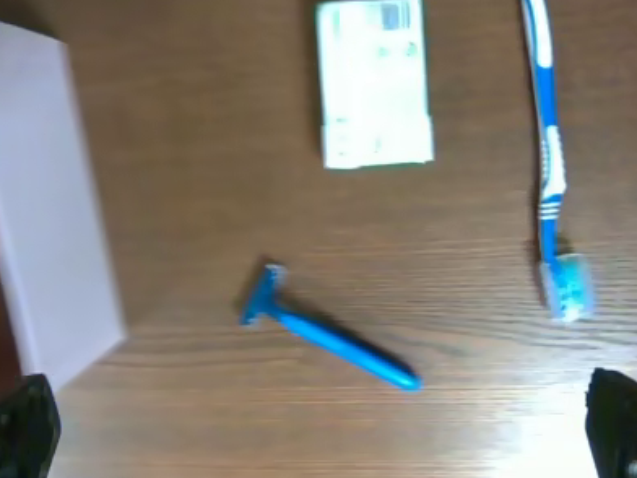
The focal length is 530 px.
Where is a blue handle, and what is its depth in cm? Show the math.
Pixel: (330, 340)
Edges: (278, 313), (420, 385)
Size in the image = sqrt((420 - 278)^2 + (385 - 313)^2) = 159 px
True size: about 9.5 cm
Depth = focal length * true size / size in the image = 530 * 9.5 / 159 = 31.7 cm
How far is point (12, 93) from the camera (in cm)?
26.8
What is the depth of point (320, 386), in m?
0.331
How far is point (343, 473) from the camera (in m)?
0.336
